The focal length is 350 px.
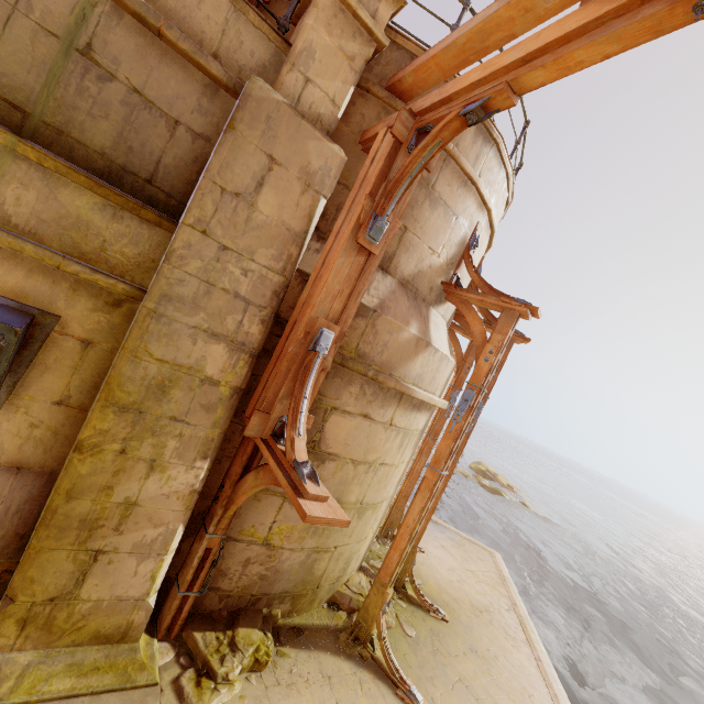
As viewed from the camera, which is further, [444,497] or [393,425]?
[444,497]

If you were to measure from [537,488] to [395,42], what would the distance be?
5505cm

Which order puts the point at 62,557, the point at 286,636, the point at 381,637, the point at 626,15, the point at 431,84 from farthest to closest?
the point at 381,637, the point at 286,636, the point at 431,84, the point at 62,557, the point at 626,15

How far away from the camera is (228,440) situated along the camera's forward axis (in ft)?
12.4

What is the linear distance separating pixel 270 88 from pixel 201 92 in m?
0.63

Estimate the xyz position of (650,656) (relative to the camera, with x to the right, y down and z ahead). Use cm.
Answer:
(1204, 1227, 1420)

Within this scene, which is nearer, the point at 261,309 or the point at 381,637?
the point at 261,309

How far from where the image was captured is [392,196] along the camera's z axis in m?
3.21

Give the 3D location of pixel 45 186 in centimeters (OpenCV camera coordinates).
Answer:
(-237, -128, 272)

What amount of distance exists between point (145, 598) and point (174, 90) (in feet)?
15.0

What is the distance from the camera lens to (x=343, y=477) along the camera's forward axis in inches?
174

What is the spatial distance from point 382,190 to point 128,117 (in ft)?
7.45

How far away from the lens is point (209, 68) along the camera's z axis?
3.12 meters

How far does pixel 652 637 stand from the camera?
16.2 m

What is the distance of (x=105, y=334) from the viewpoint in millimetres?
3129

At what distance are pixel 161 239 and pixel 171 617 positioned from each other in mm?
3708

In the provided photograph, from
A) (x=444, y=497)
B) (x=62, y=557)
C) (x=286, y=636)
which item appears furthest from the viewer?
(x=444, y=497)

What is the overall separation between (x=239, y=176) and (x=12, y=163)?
161cm

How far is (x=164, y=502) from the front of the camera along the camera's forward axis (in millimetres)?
3174

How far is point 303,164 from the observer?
11.3 feet

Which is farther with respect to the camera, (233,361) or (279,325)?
(279,325)

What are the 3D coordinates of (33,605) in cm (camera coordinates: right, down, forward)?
(-249, 199, 276)

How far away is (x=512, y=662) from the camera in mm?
5723
